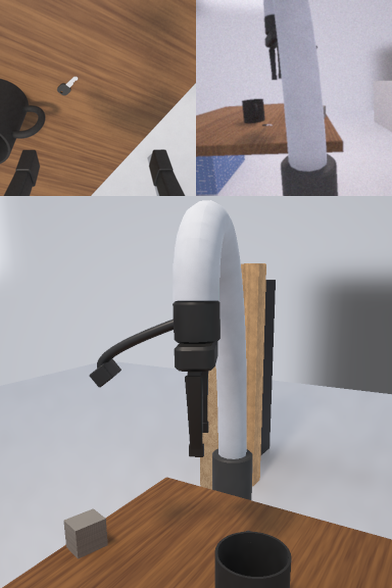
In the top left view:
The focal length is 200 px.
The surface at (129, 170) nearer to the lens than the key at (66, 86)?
No.

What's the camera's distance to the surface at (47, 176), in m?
0.448 meters.

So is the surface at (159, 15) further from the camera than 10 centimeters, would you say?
Yes.

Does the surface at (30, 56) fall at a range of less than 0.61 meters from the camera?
Yes.

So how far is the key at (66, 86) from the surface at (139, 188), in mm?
2116 millimeters.

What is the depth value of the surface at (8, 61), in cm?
27.9 centimeters.

